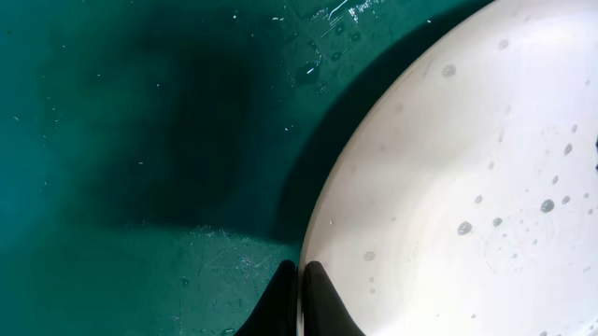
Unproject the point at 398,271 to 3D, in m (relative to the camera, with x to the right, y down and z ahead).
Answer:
(0.036, 0.037, 0.110)

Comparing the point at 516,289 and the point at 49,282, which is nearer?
the point at 49,282

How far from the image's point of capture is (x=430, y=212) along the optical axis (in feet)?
0.349

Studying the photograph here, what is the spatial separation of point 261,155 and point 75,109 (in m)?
0.054

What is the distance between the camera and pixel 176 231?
10.1cm

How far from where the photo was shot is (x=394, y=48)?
91mm

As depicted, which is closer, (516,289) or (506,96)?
(506,96)

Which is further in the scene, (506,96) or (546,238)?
(546,238)

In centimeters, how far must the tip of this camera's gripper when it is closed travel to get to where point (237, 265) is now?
2.5

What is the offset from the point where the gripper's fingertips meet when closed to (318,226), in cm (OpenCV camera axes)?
(0.7, -1.5, 0.5)

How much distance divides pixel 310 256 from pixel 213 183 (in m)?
0.040

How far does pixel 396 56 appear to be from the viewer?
92 mm

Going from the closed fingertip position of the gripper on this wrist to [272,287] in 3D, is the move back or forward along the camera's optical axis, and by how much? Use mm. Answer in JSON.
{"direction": "back", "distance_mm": 21}

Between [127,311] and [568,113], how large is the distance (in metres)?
0.171

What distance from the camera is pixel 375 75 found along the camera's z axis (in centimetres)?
9.3

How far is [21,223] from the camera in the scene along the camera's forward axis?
3.65 inches

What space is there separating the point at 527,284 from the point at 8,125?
19.1cm

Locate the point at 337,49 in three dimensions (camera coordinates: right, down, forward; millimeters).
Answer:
(11, -36, 91)

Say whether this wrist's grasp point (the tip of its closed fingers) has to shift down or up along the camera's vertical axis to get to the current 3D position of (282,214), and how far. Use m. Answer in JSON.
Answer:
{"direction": "up", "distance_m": 0.018}

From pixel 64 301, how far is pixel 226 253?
0.057m

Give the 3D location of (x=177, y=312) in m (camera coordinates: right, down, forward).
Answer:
(-0.045, 0.053, 0.111)

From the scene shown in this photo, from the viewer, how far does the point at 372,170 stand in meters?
0.098

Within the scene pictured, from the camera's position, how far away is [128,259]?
10.1cm

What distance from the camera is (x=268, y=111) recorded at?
94 millimetres
